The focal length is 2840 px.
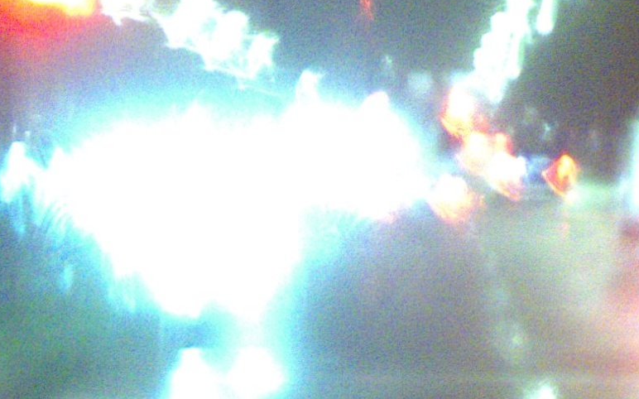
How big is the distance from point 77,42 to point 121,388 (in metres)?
6.14

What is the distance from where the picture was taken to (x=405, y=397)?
685 inches

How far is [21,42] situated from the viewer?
23475 millimetres

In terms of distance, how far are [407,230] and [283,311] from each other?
9.78 ft

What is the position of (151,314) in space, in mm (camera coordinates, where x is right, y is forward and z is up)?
(-1400, 23556, -952)

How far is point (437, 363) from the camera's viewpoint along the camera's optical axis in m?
19.7

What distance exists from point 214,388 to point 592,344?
15.4ft

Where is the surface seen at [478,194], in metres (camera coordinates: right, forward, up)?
(3.42, 61.29, 0.10)

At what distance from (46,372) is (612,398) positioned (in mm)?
3620

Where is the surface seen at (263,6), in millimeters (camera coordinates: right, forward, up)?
(-1123, 56864, 3849)

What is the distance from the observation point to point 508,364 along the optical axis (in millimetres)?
21115

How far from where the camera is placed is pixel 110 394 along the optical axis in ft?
58.0

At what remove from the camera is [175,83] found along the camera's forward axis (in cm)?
5700

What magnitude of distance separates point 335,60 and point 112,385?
38904mm

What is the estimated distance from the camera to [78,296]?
81.5 ft

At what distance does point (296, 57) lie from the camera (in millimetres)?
57101

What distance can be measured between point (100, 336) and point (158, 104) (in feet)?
119

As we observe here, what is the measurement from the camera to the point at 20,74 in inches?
927
